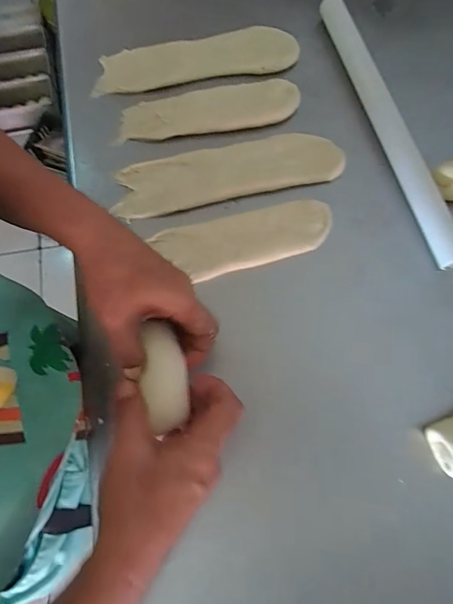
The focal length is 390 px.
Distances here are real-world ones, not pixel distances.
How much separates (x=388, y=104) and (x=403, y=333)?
285 millimetres

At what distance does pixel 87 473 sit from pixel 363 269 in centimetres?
39.1

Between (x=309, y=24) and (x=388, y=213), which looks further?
(x=309, y=24)

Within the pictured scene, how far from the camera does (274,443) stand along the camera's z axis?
0.440 m

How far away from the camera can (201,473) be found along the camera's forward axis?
27.0 cm

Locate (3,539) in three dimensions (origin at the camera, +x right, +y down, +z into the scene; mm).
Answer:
(-134, 141, 239)

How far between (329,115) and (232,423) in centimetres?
43.2

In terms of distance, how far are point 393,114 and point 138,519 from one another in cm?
50.7

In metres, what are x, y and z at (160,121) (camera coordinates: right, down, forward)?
(-0.085, -0.232, 0.482)

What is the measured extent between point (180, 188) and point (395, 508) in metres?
0.415

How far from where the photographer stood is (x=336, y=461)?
0.427 metres

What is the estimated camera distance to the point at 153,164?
1.548 ft

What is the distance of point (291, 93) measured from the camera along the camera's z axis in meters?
0.490

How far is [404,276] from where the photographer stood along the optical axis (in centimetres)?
44.5

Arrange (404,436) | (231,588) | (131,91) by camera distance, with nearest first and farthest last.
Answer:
(231,588)
(404,436)
(131,91)

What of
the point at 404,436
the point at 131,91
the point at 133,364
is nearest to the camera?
the point at 133,364

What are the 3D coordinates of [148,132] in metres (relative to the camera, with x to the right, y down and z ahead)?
(-0.101, -0.218, 0.486)

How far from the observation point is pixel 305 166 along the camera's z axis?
1.505 feet

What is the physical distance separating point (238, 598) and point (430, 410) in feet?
0.876

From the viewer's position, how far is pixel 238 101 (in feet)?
1.608

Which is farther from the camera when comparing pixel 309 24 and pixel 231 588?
pixel 309 24

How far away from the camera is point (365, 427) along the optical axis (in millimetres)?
435

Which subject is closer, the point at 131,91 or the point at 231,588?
the point at 231,588
